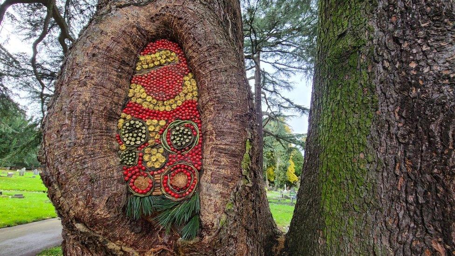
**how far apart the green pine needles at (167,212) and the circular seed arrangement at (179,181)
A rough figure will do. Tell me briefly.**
Somewhere around 12 centimetres.

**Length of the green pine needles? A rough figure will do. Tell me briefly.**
25 centimetres end to end.

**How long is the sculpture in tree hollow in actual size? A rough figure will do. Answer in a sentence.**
My estimate is 72 centimetres.

